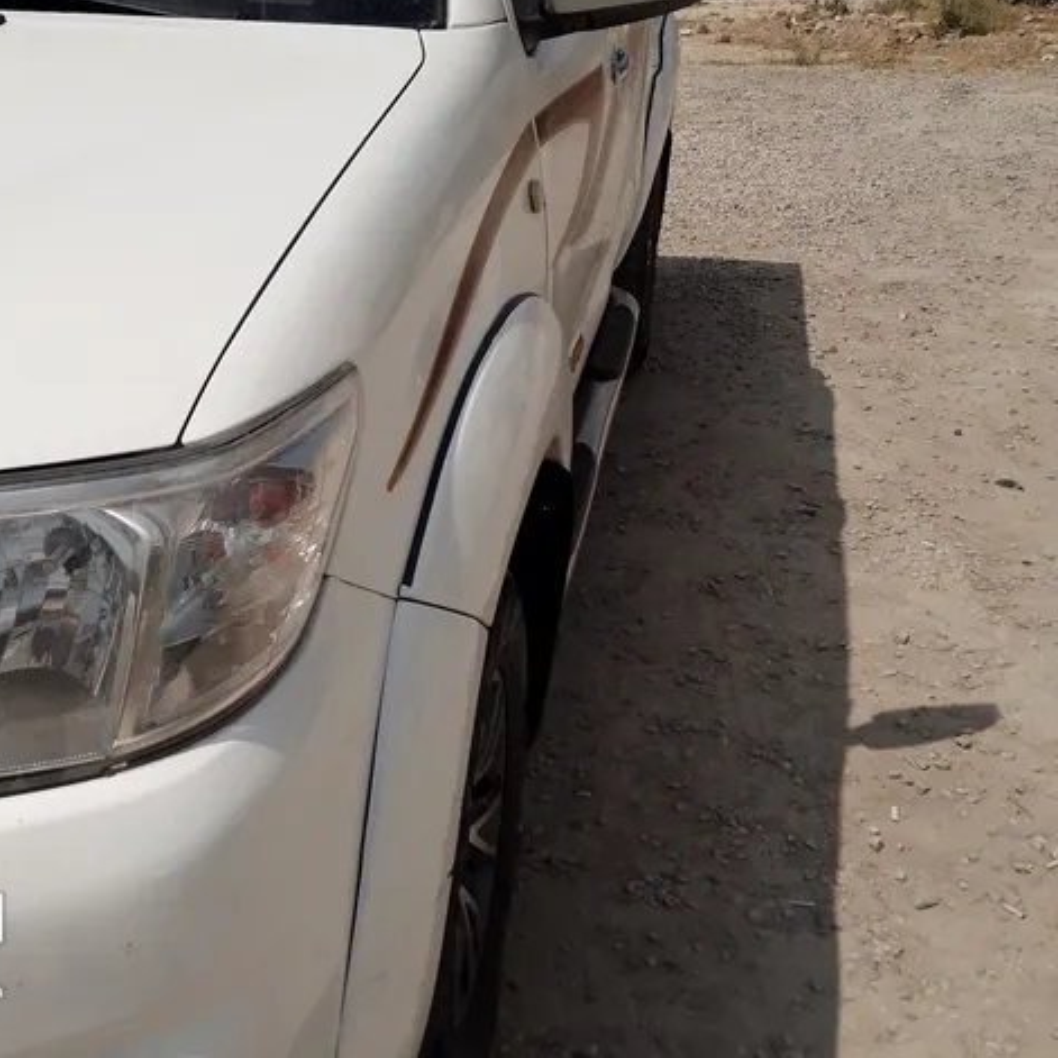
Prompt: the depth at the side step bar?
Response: About 4.73 m

